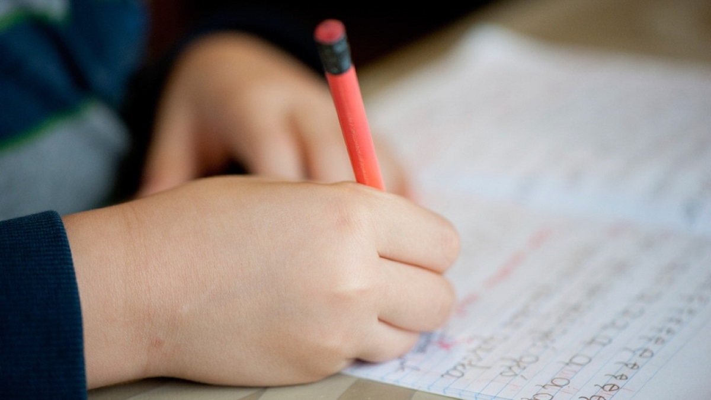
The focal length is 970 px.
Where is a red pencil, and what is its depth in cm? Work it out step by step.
Location: (348, 102)
Endpoints: (326, 19), (372, 186)
Size in the image = sqrt((372 - 326)**2 + (186 - 19)**2) = 173 px
Physical size ~ 3.1 cm
Distance = focal length * physical size / size in the image = 970 * 3.1 / 173 = 17.4 cm
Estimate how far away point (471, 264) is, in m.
0.23
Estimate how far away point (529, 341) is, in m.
0.19
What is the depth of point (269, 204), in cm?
18.0
